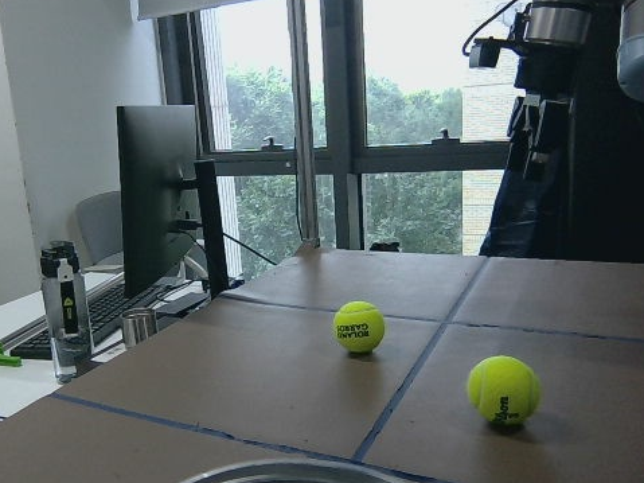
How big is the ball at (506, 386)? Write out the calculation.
Actual span ≈ 6.4 cm
Opposite edges: (480, 413), (526, 366)
Apparent span = √((526 - 480)² + (413 - 366)²) = 66 px
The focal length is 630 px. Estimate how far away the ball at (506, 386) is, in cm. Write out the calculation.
Depth = focal length × actual span / apparent span = 630 × 6.4 / 66 = 61.1 cm
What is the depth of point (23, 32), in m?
2.252
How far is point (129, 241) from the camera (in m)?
1.019
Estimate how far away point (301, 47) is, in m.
1.317
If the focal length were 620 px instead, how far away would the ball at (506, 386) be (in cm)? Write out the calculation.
Depth = focal length × actual span / apparent span = 620 × 6.4 / 66 = 60.1 cm
